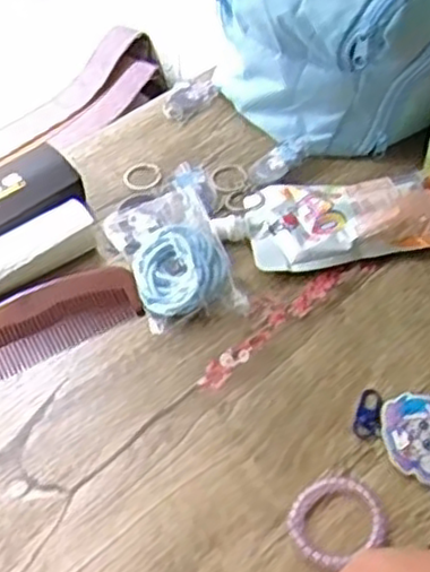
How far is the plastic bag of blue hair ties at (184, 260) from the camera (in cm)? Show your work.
Edge pixels: (143, 201), (198, 315)
True span ≈ 9.0 cm
Apparent span = √((198 - 143)² + (315 - 201)²) = 127 px
Focal length ≈ 790 px
Depth = focal length · true span / apparent span = 790 · 9.0 / 127 = 56.0 cm
